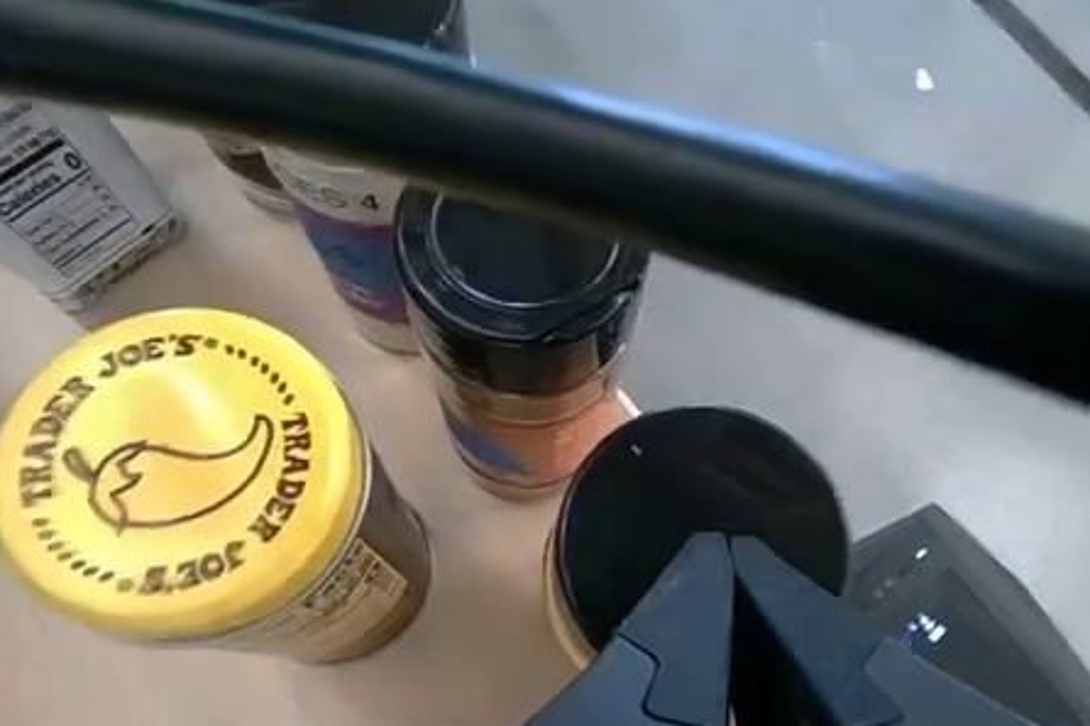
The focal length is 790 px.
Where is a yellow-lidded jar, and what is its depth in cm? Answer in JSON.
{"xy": [206, 524], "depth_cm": 10.7}
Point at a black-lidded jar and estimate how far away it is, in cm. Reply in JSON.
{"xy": [521, 284], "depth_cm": 13.0}
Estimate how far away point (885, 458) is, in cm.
121.5
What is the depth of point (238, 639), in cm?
11.6
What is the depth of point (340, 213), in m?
0.165
